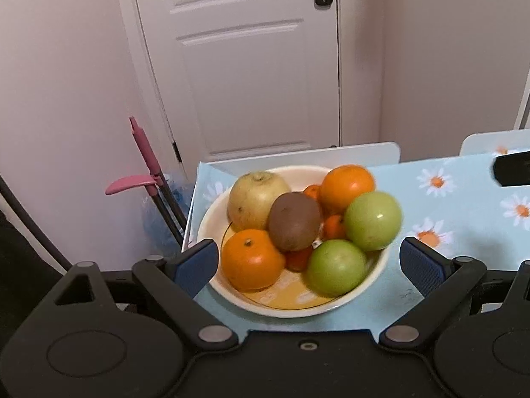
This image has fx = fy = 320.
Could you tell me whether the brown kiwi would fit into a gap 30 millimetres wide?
no
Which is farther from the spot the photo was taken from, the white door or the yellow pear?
The white door, I'd say.
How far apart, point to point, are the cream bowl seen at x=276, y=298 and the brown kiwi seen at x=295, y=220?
~81 millimetres
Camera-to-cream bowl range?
Roughly 287 millimetres from the viewpoint.
